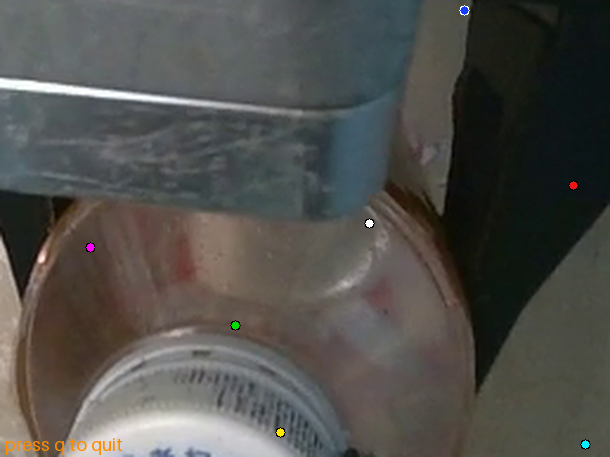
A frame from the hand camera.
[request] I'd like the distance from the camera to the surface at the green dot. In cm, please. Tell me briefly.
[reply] Approximately 12.0 cm.
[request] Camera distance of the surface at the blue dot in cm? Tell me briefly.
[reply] Depth: 33.3 cm.
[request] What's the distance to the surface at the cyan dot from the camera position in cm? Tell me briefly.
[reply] It's roughly 33.6 cm from the lens.
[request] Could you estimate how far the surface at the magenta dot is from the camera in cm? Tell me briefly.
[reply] Close to 12.0 cm.
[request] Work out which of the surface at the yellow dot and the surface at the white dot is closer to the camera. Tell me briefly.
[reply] It's the surface at the yellow dot.
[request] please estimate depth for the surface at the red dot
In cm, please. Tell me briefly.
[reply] It's 12.2 cm away.
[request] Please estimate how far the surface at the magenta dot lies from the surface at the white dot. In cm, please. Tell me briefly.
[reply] Close to 3.6 cm.
